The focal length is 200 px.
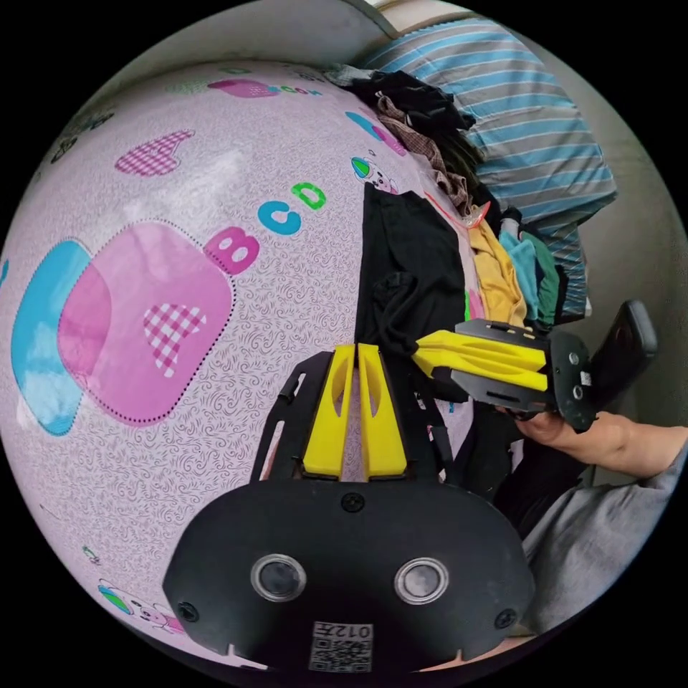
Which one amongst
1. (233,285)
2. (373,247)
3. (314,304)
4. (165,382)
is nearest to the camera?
(165,382)

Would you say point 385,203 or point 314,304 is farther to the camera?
point 385,203

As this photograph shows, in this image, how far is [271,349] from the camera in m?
0.186

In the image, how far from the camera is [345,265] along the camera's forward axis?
0.829 ft

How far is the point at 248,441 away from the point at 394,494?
15.9 centimetres

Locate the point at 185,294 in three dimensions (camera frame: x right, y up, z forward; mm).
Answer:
(-143, 49, 142)

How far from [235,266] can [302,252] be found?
0.080 m

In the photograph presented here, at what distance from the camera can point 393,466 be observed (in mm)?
62

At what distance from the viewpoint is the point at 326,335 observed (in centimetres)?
22.3

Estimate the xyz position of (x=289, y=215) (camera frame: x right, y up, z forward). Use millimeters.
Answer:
(-69, 166, 211)

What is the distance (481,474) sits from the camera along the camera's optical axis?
313mm

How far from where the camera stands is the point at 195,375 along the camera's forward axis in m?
0.143

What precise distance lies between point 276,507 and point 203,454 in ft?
0.481

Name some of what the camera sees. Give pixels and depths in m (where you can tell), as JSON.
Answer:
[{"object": "black sleeveless dress", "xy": [409, 250], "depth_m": 0.314}, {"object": "pink patterned bed sheet", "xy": [143, 402]}]

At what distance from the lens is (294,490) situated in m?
0.049

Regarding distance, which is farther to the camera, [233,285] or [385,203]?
[385,203]

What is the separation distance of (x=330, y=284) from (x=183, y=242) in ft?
0.558

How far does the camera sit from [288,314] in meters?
0.199
